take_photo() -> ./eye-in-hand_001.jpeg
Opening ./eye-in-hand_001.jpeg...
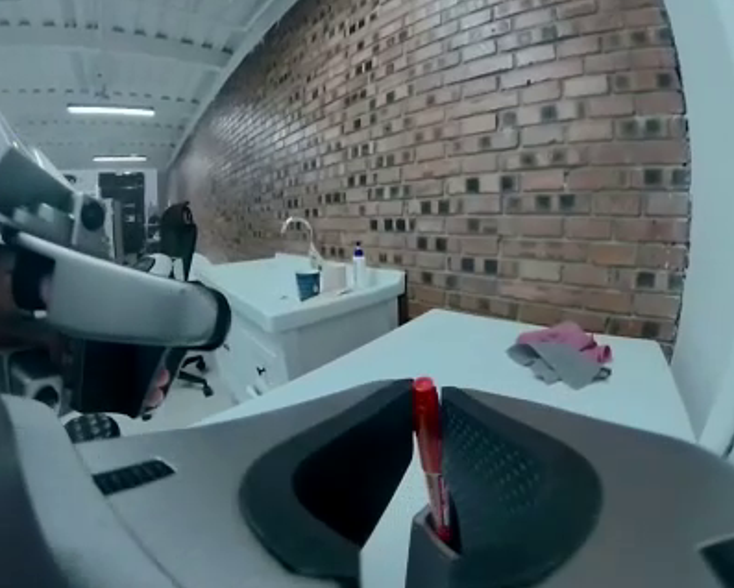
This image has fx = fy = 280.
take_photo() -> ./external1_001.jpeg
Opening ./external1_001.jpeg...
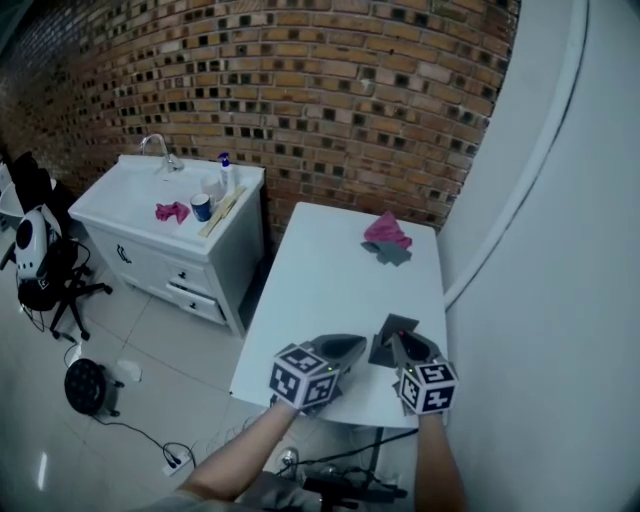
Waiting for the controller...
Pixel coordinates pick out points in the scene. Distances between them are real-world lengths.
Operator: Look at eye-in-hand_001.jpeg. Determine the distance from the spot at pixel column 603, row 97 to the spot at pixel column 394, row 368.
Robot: 31.3 inches
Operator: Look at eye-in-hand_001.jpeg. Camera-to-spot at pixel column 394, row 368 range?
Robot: 20.7 inches
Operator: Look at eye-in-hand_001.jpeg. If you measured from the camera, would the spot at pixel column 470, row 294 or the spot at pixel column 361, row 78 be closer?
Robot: The spot at pixel column 470, row 294
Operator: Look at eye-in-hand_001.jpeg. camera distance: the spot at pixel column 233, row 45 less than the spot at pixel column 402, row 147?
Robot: No
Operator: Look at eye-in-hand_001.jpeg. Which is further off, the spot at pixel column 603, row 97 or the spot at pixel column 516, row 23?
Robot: The spot at pixel column 516, row 23
